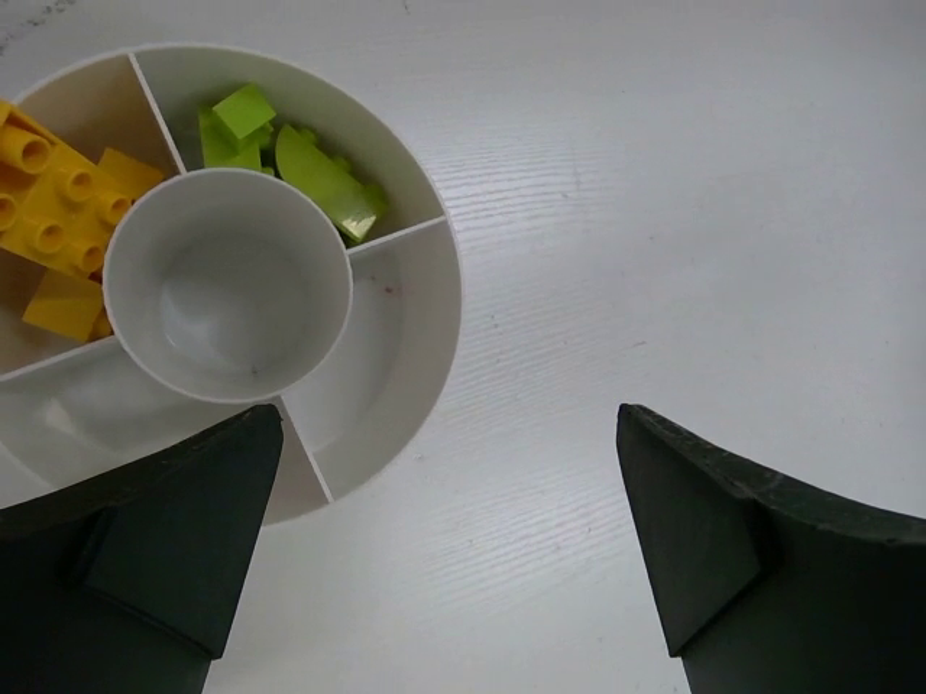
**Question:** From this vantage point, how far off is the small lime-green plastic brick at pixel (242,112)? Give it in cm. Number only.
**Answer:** 19.0

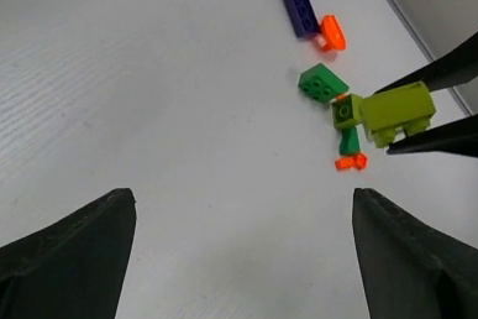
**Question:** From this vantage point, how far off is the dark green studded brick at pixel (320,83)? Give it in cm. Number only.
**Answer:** 52.4

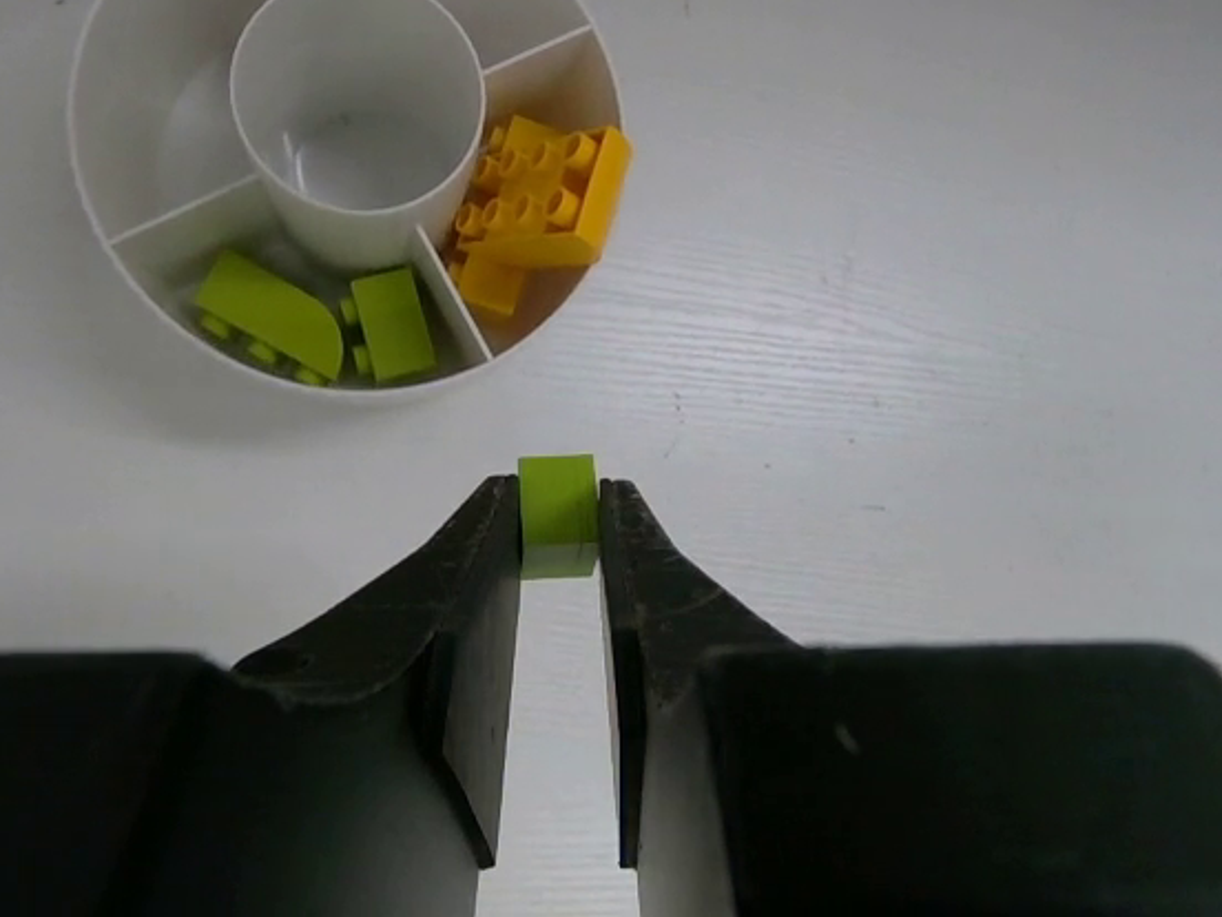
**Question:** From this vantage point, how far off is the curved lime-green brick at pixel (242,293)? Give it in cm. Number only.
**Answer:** 26.0

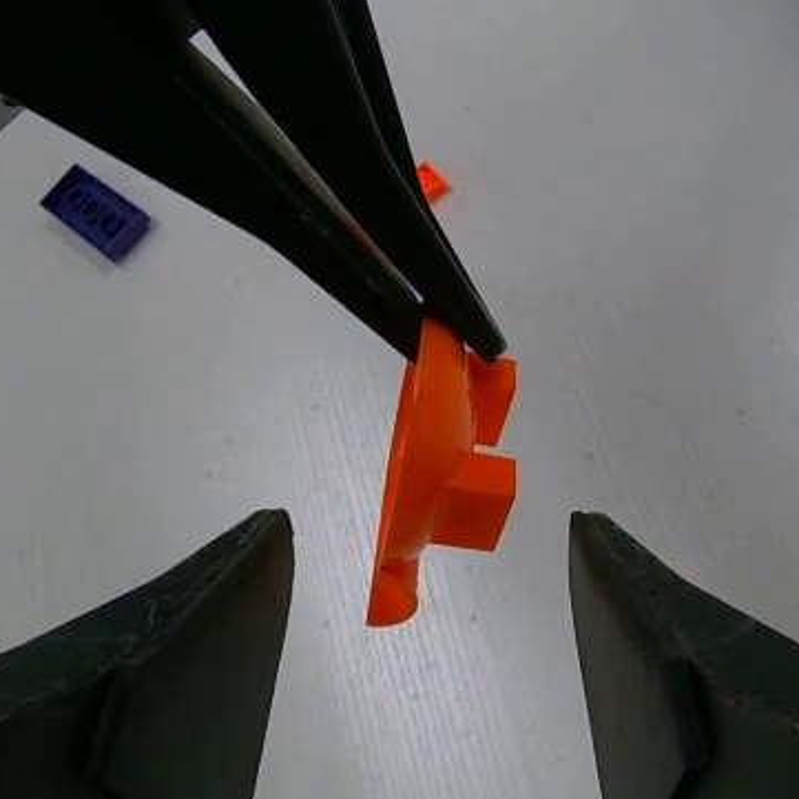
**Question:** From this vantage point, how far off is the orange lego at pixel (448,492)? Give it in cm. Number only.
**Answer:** 13.6

